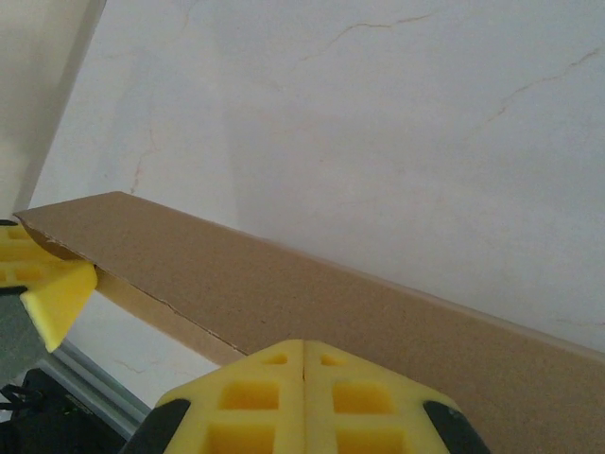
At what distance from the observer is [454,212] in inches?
10.70

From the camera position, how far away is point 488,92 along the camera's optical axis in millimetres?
276

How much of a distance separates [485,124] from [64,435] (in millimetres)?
483

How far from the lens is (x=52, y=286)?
0.16 m

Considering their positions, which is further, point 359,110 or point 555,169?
point 359,110

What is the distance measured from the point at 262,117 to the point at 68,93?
37.7 cm

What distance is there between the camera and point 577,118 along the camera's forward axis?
9.77 inches

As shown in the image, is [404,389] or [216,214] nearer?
[404,389]

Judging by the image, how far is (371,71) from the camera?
32.3cm

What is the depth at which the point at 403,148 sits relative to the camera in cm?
29.8

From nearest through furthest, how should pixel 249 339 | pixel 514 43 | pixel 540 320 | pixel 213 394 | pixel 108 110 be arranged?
pixel 213 394 < pixel 249 339 < pixel 540 320 < pixel 514 43 < pixel 108 110

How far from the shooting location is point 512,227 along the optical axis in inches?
9.97

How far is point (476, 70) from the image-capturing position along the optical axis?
0.28 meters

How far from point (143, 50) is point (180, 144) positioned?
0.16 m

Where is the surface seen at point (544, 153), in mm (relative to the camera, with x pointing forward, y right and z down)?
(253, 167, -50)

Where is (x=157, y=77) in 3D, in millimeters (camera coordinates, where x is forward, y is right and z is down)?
(451, -175, -183)

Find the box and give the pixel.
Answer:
(284, 283)

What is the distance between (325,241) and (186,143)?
20.3cm
